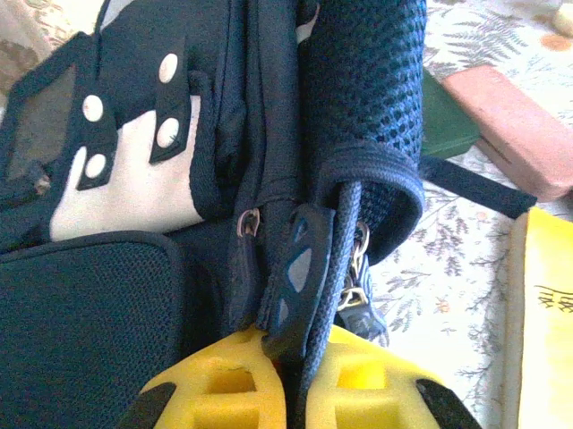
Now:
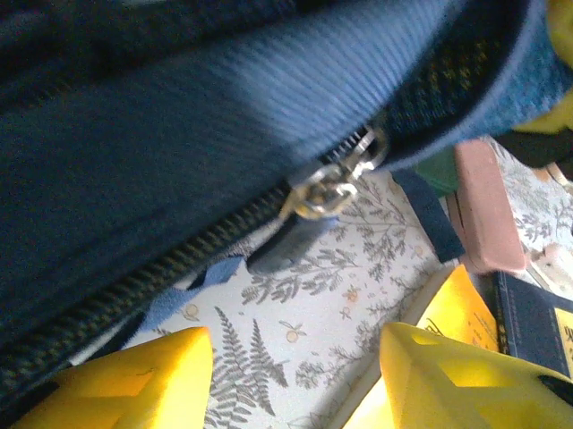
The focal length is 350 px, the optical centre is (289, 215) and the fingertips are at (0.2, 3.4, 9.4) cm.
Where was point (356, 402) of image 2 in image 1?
[514, 408]
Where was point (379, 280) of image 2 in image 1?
[459, 273]
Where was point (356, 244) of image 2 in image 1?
[417, 253]
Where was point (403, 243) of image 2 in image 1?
[461, 220]
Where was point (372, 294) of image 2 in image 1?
[462, 291]
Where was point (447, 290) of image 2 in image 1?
[534, 242]
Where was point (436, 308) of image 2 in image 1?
[536, 268]
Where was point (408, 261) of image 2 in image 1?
[477, 234]
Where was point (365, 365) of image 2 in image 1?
[501, 369]
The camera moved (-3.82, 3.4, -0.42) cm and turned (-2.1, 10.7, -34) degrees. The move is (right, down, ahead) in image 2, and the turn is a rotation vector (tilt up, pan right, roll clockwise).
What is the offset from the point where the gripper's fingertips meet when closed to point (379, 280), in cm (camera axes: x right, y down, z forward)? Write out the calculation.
In image 1: (459, 273)
Lens distortion: small
With the camera's turn undone = (459, 273) rotated by (2.1, -10.7, 34) degrees = (334, 319)
Shift in x = 334 - 379 = -45 px
Pixels from centre = 334 - 289 = 45 px
Depth = (focal length * move right - pixels from centre * move ahead) / shift = (350 * (-3.82) - 45 * (-0.42)) / (-45) = (-1337 - (-18.9)) / (-45) = -1318.1 / (-45) = 29.3 cm
Right of the camera = (x - centre x) * depth / focal length = (379 - 289) * 29.3 / 350 = 7.5 cm
Down from the camera = (y - centre y) * depth / focal length = (280 - 215) * 29.3 / 350 = 5.4 cm
From the fingertips = (right, down, depth) - fingertips = (7.5, 5.4, 29.3) - (0.2, 3.4, 9.4) = (7.3, 2.0, 19.9) cm
Would the fingertips close on that exact spot? no
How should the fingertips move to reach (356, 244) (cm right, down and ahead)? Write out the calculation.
In image 1: (417, 253)
Lens distortion: small
With the camera's turn undone = (417, 253) rotated by (2.1, -10.7, 34) degrees = (313, 283)
Shift in x = 313 - 356 = -43 px
Pixels from centre = 313 - 289 = 24 px
Depth = (focal length * move right - pixels from centre * move ahead) / shift = (350 * (-3.82) - 24 * (-0.42)) / (-43) = (-1337 - (-10.08)) / (-43) = -1326.92 / (-43) = 30.9 cm
Right of the camera = (x - centre x) * depth / focal length = (356 - 289) * 30.9 / 350 = 5.9 cm
Down from the camera = (y - centre y) * depth / focal length = (244 - 215) * 30.9 / 350 = 2.6 cm
From the fingertips = (right, down, depth) - fingertips = (5.9, 2.6, 30.9) - (0.2, 3.4, 9.4) = (5.7, -0.8, 21.5) cm
Would the fingertips close on that exact spot? no
